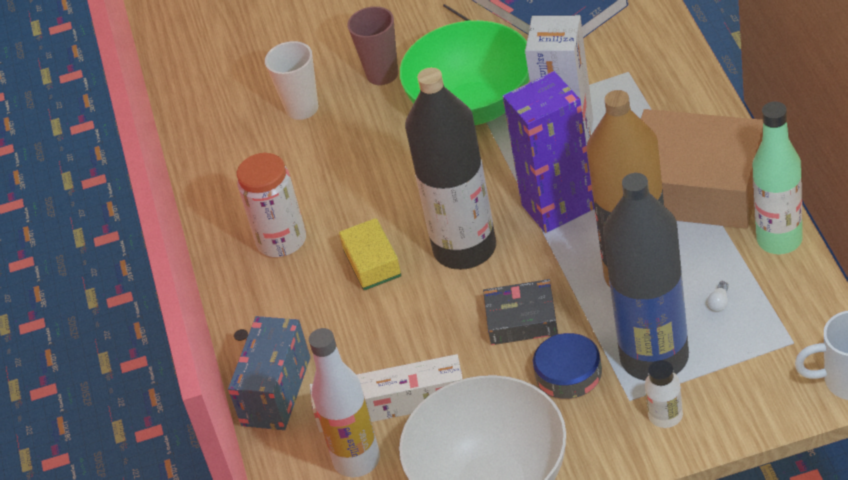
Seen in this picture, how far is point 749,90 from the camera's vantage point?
151.33 inches

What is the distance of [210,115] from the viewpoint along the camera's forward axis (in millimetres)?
3008

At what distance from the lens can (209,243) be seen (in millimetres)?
2823

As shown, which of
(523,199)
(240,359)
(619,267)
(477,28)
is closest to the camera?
(619,267)

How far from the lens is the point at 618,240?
2.371 metres

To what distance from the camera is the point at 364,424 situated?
8.038ft

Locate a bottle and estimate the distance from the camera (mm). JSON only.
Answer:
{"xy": [663, 395], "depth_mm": 2438}

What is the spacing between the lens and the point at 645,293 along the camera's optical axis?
94.97 inches

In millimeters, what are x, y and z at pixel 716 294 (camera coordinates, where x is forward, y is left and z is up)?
(2580, -372, -69)

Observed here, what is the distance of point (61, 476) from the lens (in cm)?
352.5

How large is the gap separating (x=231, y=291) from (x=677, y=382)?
2.145 ft

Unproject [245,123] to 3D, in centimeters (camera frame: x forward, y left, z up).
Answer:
(298.4, 26.3, 17.1)

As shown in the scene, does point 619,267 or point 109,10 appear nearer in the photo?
point 619,267

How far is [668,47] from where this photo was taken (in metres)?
2.955

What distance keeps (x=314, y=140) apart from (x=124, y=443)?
87.7 centimetres

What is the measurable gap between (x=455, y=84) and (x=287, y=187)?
1.229 feet

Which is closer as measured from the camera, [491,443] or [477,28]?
[491,443]

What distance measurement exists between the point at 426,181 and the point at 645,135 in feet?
1.000
